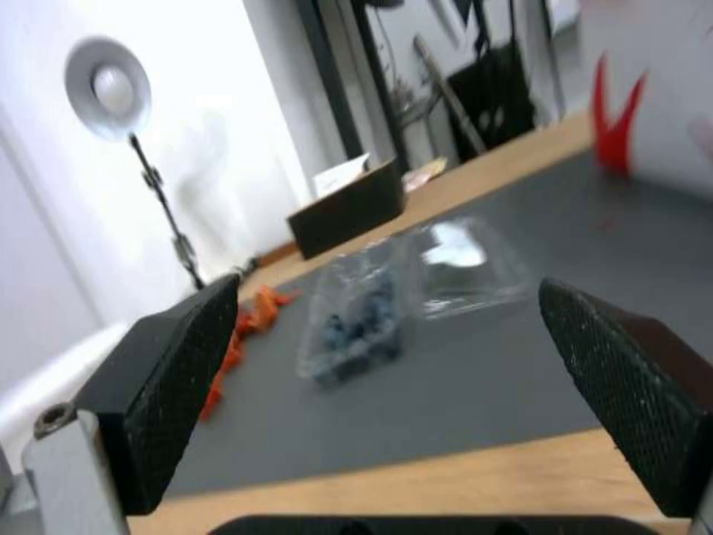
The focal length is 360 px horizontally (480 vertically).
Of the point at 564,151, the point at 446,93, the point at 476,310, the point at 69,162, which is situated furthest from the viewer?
the point at 446,93

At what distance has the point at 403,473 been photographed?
220mm

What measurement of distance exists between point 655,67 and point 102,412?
0.374 metres

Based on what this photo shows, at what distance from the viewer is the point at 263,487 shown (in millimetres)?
271

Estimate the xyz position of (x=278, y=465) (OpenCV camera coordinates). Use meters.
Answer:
(-0.062, 0.116, 0.283)

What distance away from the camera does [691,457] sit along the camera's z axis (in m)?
0.069

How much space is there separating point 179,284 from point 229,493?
2.945 feet

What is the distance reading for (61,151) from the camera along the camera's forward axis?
1.047 metres

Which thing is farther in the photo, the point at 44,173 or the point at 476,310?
the point at 44,173

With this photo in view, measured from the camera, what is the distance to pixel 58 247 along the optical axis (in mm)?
1160

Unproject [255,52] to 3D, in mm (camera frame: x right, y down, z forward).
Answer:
(-232, -368, 814)

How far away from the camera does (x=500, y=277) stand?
1.117 ft

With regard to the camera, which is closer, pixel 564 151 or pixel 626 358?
pixel 626 358

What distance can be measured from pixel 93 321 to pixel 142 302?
230 mm

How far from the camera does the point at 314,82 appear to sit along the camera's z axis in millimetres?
1009

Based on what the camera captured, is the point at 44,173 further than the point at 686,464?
Yes

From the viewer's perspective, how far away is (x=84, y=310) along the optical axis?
1.188 metres

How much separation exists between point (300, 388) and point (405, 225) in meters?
0.337

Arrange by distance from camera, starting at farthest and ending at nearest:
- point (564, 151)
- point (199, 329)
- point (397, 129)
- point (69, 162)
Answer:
point (397, 129)
point (69, 162)
point (564, 151)
point (199, 329)

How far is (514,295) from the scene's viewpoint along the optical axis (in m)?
0.308

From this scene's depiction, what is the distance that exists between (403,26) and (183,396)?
8.812ft

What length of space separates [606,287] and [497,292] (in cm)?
8.4

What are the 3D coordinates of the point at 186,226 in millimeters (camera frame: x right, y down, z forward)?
(-477, -89, 1001)
